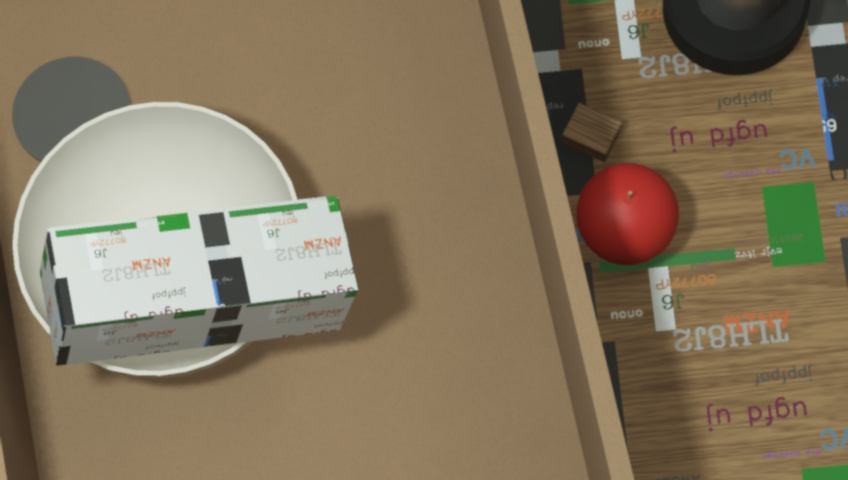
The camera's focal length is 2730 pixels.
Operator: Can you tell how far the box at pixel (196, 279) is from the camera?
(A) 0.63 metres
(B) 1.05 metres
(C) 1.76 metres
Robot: C
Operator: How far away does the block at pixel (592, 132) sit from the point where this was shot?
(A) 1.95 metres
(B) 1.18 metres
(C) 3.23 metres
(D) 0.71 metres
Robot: A
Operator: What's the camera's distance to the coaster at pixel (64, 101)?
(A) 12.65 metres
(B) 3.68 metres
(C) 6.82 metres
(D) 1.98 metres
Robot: D
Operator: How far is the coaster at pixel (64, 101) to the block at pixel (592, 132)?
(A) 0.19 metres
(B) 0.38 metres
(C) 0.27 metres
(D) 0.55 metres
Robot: B
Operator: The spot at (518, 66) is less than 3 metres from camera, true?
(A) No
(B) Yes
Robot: B
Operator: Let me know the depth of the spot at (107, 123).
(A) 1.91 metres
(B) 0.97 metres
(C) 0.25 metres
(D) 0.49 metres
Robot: A
